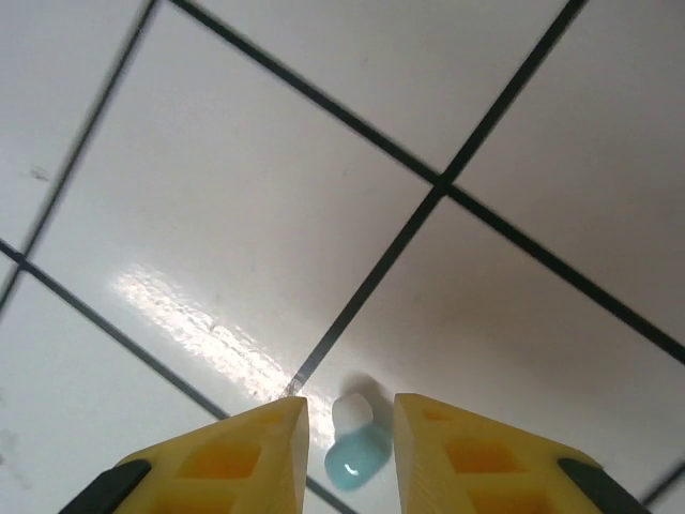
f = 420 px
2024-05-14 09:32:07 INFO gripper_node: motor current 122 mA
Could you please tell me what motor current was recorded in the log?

122 mA

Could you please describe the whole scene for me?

The view looks down on a glossy, pale tiled surface crossed by dark grout lines, with a bright reflection towards the lower left. Two yellow gripper fingers come in from the bottom edge, and a small rounded teal and white object is visible between them.

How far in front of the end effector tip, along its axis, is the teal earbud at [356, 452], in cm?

1.4 cm

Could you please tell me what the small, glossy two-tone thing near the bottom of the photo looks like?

Possibly an earbud

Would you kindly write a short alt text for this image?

A yellow gripper reaches toward a small teal and white object on a tiled floor.

